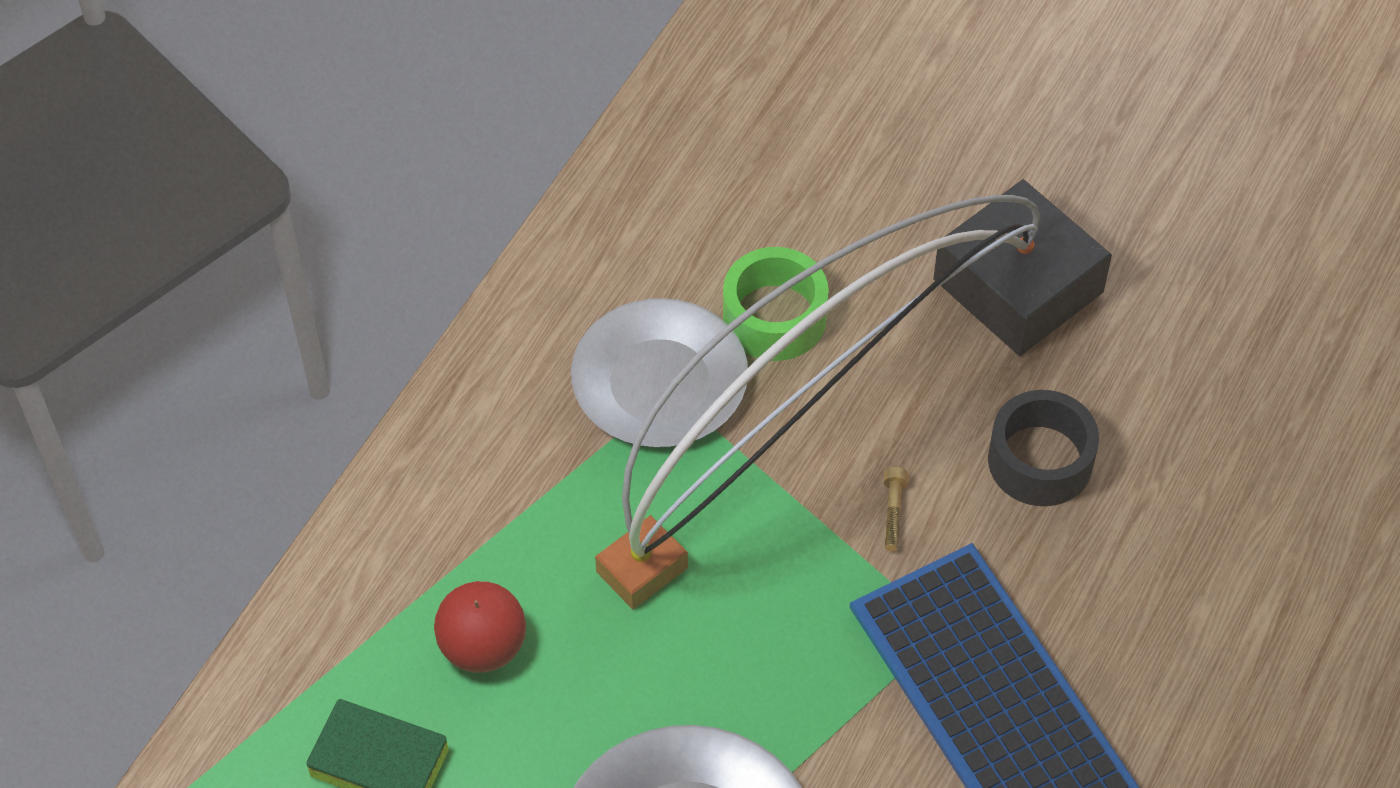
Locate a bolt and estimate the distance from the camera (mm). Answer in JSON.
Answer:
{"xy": [895, 487], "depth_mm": 2419}

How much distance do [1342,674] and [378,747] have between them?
860 millimetres

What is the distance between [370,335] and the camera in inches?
144.01

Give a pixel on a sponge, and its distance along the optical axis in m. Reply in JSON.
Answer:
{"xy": [375, 750], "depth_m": 2.265}

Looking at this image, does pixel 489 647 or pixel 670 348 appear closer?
pixel 489 647

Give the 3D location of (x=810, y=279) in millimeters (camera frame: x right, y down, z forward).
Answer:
(107, -111, 2517)

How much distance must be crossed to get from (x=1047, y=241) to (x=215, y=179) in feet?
3.901

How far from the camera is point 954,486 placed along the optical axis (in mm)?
2440

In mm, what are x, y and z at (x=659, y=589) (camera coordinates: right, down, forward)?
(-37, 178, 2377)

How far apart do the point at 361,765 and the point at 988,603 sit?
577mm

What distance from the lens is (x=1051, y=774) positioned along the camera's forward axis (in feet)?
7.421

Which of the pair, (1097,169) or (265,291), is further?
(265,291)

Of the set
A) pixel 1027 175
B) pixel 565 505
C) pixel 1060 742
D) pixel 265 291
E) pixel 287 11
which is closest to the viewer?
pixel 1060 742

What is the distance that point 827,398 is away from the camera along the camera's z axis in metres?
2.492

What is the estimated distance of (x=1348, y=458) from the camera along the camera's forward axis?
2.455 metres

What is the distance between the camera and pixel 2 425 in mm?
3579

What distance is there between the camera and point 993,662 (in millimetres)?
2320

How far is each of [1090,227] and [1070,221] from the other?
88 millimetres

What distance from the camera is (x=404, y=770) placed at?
7.397 feet
